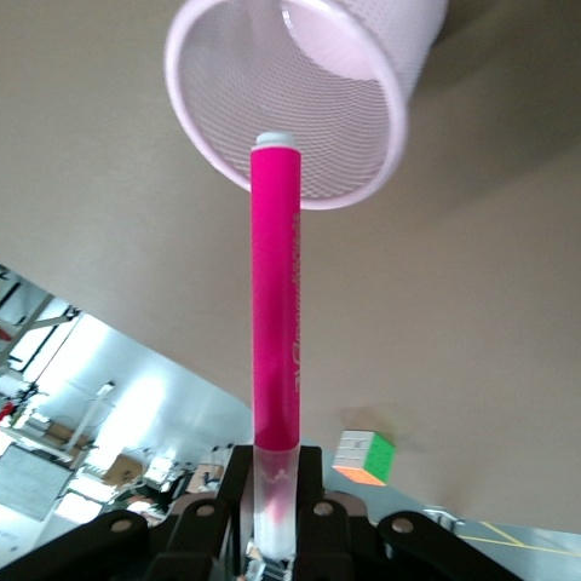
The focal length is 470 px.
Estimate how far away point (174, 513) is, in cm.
12.3
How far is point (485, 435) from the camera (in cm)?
56.6
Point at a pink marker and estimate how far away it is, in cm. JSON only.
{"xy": [275, 157], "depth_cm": 12.7}
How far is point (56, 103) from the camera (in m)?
0.33
